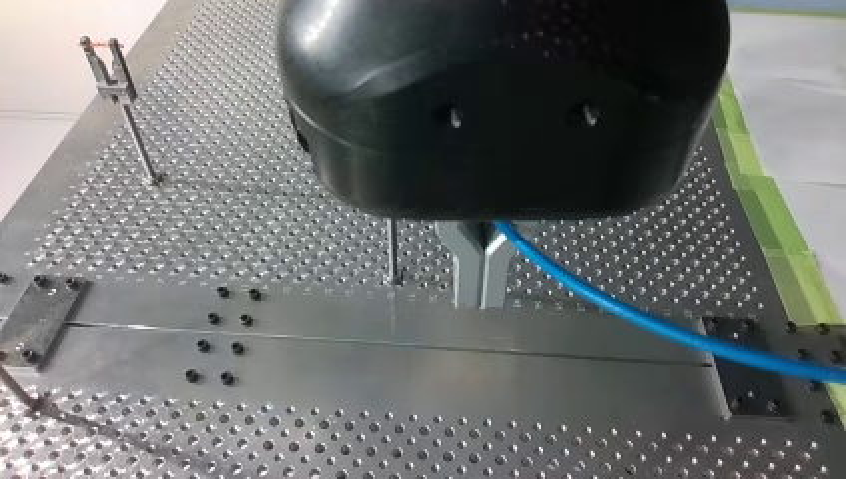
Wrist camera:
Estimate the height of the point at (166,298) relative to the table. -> about 0 mm
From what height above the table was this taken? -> about 452 mm
